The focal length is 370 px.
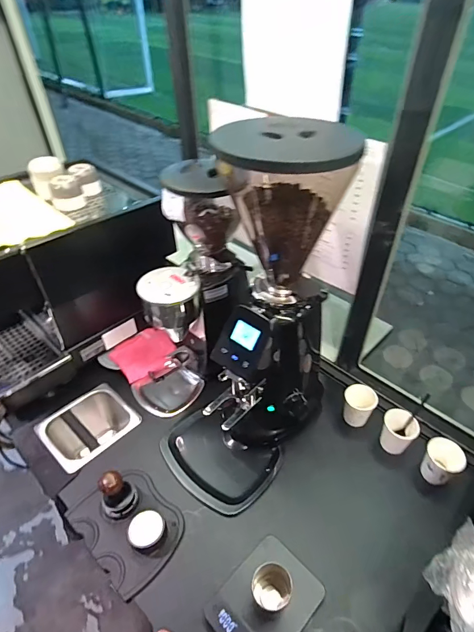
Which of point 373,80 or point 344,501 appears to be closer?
point 373,80

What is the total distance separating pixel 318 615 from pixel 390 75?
0.833m

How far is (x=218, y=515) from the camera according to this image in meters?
0.692

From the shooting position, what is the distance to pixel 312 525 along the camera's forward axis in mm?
682

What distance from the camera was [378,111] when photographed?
58.8 centimetres

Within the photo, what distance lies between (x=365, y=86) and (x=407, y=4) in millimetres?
108

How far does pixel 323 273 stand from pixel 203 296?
26.2 centimetres

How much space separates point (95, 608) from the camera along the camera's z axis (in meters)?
1.344

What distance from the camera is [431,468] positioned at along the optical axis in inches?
27.42

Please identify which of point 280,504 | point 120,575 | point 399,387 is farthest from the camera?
point 399,387

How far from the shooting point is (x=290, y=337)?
0.697 metres

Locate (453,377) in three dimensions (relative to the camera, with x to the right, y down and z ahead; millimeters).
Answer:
(500, 143, 810)

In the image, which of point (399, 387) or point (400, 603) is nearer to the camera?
point (400, 603)

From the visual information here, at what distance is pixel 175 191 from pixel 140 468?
0.547 m

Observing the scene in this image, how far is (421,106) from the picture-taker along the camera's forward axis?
0.560 meters

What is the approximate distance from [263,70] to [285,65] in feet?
0.155

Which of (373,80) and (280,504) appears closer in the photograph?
(373,80)

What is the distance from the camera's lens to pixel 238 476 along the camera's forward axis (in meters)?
0.755

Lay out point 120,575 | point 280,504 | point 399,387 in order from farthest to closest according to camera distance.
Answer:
point 399,387 > point 280,504 > point 120,575

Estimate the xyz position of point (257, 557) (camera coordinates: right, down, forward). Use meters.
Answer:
(0.036, 0.412, 0.614)

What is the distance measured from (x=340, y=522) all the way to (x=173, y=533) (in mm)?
315

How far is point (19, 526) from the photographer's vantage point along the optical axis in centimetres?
158.9

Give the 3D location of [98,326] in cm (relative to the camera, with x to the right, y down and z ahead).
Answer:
(-34.3, 3.0, 96.5)
